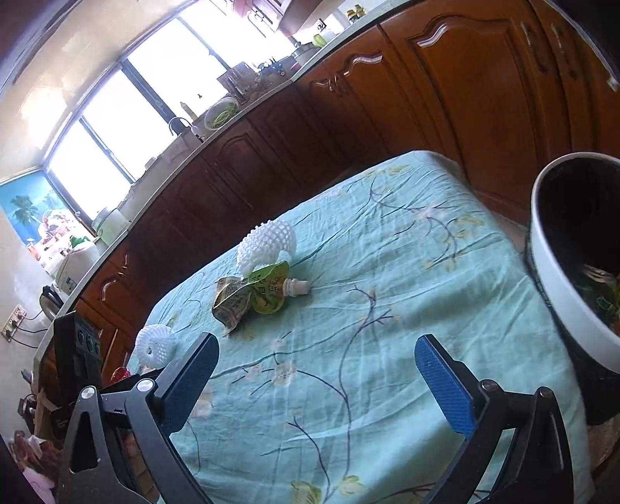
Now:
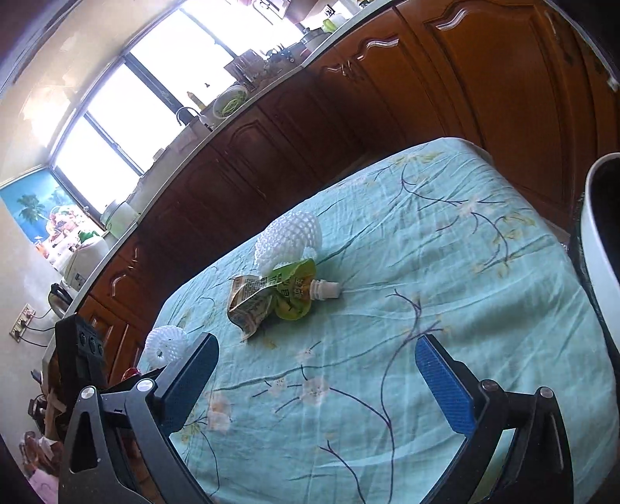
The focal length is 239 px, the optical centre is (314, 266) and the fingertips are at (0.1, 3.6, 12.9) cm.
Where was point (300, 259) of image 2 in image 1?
[276, 261]
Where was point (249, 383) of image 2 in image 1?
[229, 371]
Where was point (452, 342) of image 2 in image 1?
[402, 327]
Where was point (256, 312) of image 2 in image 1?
[237, 309]
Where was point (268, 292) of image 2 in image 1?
[247, 290]
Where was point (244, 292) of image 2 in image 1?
[227, 292]
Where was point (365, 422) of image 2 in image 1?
[326, 398]
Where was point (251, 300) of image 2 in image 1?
[233, 297]
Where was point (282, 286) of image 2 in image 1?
[259, 284]
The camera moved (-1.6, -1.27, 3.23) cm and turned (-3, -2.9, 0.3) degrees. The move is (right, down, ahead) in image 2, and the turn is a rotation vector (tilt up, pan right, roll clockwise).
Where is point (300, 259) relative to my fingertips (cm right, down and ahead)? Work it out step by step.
Match in image 1: (276, 261)
Lens distortion: small
With the camera's turn undone = (276, 261) rotated by (3, 2.9, -0.3) degrees = (288, 249)
Shift in x = 288 − 300 = -12 px
Pixels from centre = 288 − 314 = -26 px
Depth = (focal length × move right − pixels from centre × move ahead) ÷ shift = (239 × (-1.6) − (-26) × 3.23) ÷ (-12) = (-382.4 − (-83.98)) ÷ (-12) = -298.42 ÷ (-12) = 24.9 cm
Right of the camera = (x − centre x) × depth ÷ focal length = (300 − 314) × 24.9 ÷ 239 = -1.5 cm
Down from the camera = (y − centre y) × depth ÷ focal length = (259 − 266) × 24.9 ÷ 239 = -0.7 cm
From the fingertips = (right, down, depth) − fingertips = (-1.5, -0.7, 24.9) − (0.1, 3.6, 12.9) = (-1.6, -4.3, 12.0) cm
Is that point where the fingertips would close? no
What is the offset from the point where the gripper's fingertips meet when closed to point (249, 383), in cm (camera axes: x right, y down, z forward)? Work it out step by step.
Match in image 1: (229, 371)
Lens distortion: noticeable, but triangulation still works here
With the camera's turn undone = (229, 371) rotated by (3, 2.9, -0.3) degrees = (245, 355)
Shift in y = 355 − 383 = -28 px
Pixels from centre = 355 − 266 = 89 px
Depth = (focal length × move down − pixels from centre × move ahead) ÷ shift = (239 × (-1.27) − 89 × 3.23) ÷ (-28) = (-303.53 − 287.47) ÷ (-28) = -591 ÷ (-28) = 21.1 cm
Right of the camera ≈ -6.5 cm
Down from the camera ≈ 11.6 cm
From the fingertips = (right, down, depth) − fingertips = (-6.5, 11.6, 21.1) − (0.1, 3.6, 12.9) = (-6.6, 8.0, 8.2) cm
Is that point where the fingertips would close? no
